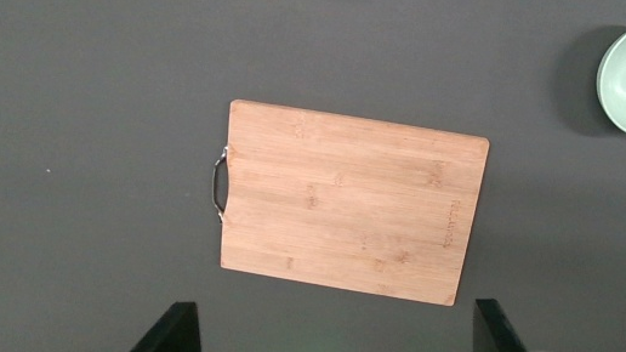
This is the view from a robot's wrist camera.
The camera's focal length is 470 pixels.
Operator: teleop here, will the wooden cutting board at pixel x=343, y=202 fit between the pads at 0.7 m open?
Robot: Yes.
